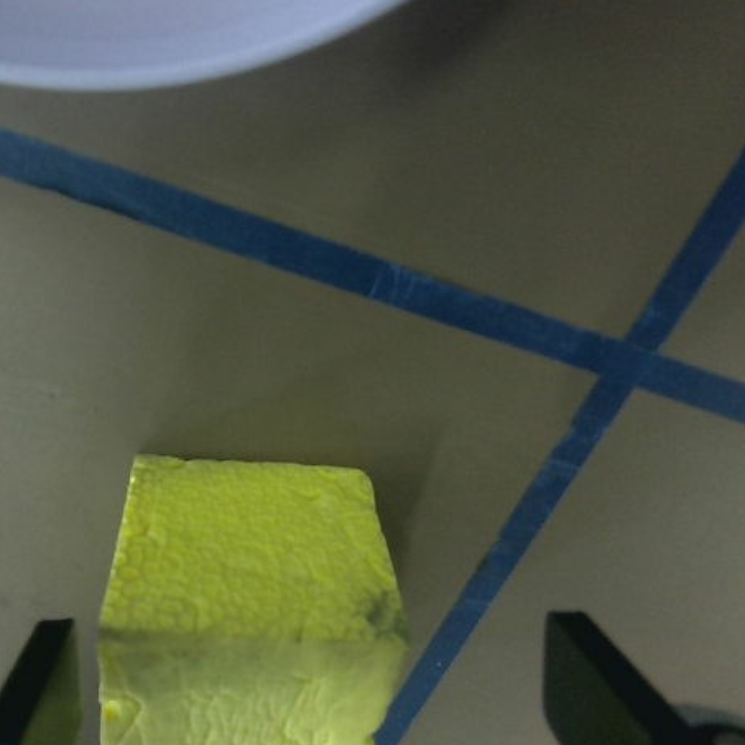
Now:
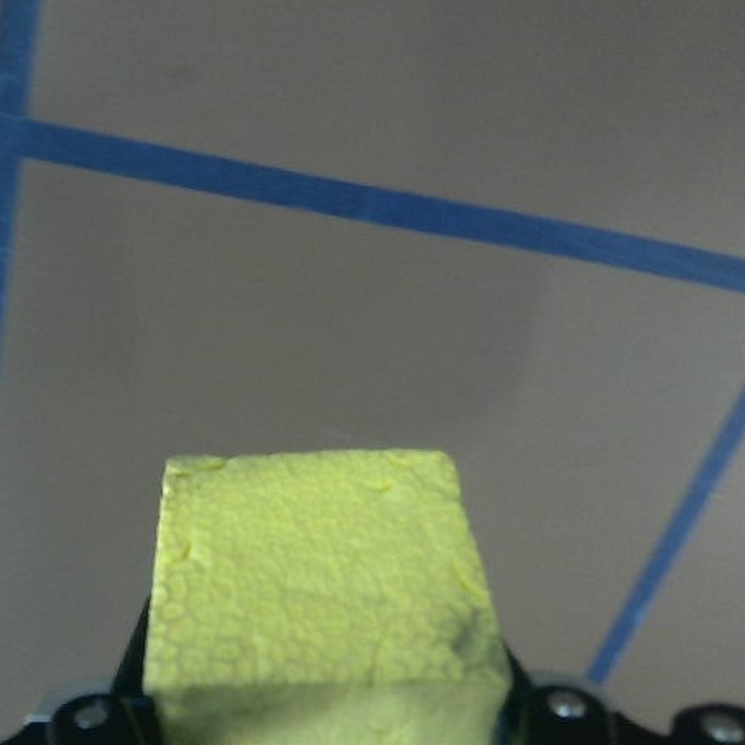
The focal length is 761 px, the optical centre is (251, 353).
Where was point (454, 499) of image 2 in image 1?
moved
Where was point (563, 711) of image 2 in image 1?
on the gripper
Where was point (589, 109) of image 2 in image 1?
out of view
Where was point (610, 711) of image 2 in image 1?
on the gripper
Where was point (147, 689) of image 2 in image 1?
on the gripper
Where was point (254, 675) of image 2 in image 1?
moved
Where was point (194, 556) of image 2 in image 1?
moved
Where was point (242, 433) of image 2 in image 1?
[714, 655]
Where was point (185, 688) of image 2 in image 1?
moved
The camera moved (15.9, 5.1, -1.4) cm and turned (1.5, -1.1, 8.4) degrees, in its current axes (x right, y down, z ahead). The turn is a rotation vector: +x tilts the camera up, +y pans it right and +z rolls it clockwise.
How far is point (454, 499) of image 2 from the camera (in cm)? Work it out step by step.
Same point in image 1: it moved, so can't triangulate
Depth by eye: about 14.2 cm
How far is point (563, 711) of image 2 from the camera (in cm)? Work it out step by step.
Same point in image 1: it moves with the camera, so can't triangulate
Depth by eye: about 10.5 cm
